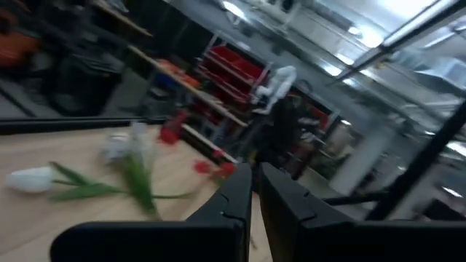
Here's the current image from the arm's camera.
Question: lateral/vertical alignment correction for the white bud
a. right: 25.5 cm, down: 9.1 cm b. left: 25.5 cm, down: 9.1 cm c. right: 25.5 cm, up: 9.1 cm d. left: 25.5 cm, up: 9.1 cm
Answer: b

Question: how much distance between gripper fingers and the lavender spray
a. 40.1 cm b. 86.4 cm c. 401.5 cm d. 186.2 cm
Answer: a

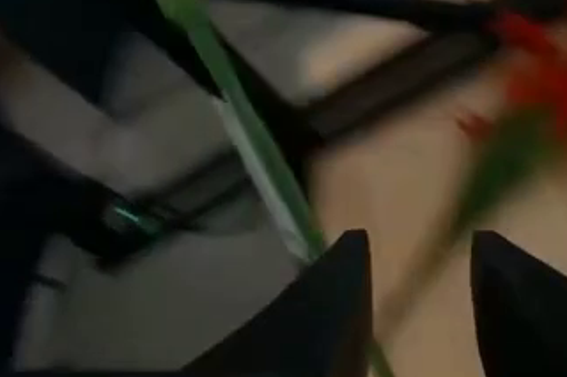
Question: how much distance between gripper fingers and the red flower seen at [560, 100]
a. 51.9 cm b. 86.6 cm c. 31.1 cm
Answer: c

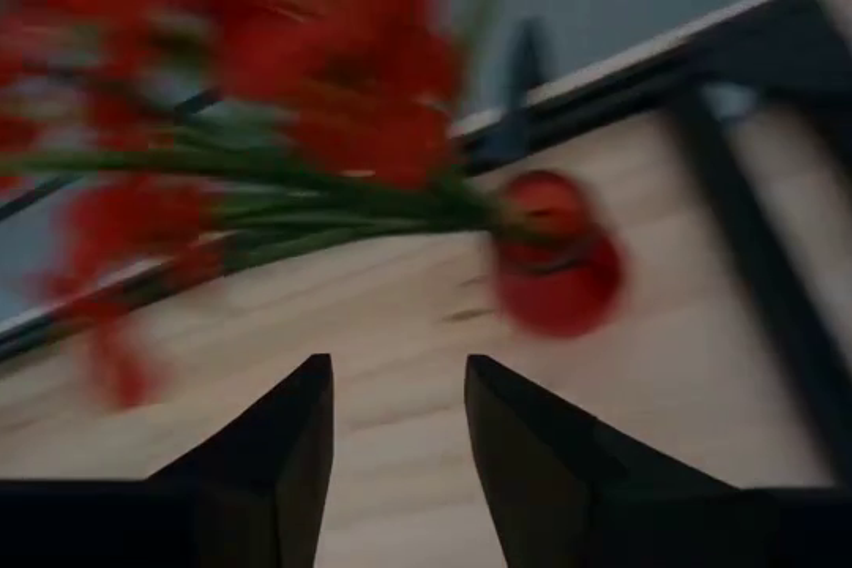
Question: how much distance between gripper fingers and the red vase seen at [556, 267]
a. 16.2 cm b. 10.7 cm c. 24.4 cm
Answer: a

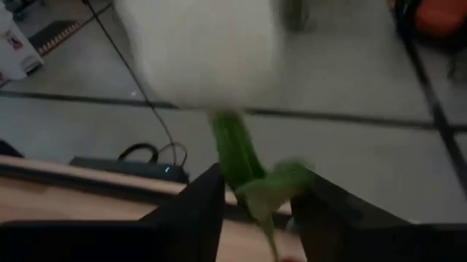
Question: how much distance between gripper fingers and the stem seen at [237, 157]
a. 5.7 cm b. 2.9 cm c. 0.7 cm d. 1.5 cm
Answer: b

